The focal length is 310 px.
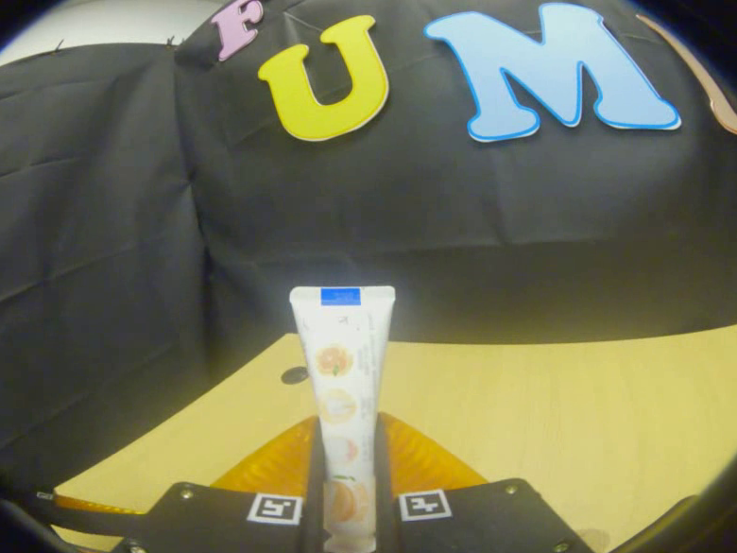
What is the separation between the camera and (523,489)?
6.0cm

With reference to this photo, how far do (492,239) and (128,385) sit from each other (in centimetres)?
101.7

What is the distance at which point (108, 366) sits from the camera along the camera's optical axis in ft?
1.956

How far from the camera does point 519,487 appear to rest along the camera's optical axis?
6.2 cm

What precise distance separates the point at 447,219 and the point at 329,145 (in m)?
0.295

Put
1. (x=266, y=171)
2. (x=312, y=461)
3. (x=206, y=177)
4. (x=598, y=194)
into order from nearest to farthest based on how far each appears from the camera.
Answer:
1. (x=312, y=461)
2. (x=598, y=194)
3. (x=266, y=171)
4. (x=206, y=177)

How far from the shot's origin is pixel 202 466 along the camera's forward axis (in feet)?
0.835

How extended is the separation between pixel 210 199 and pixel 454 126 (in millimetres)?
725

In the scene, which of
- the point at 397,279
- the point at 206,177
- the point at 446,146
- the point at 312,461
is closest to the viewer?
the point at 312,461

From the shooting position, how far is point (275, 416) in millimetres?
357

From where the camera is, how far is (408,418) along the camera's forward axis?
33.0 centimetres

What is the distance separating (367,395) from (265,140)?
28.25 inches

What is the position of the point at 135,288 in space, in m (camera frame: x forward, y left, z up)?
(0.703, 0.684, -0.034)

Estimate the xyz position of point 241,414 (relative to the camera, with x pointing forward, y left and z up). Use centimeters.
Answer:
(36.7, 18.0, -22.5)

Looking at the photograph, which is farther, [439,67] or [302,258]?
[302,258]

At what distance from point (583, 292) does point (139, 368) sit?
42.93 inches

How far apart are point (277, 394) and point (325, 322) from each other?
1.219ft

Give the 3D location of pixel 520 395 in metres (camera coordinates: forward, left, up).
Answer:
(0.318, -0.192, -0.165)

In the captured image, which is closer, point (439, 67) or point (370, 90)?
point (439, 67)

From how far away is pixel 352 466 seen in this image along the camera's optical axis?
4.63 inches

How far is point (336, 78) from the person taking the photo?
506 millimetres

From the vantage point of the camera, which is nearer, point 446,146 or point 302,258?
point 446,146

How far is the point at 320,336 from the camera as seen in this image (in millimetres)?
110
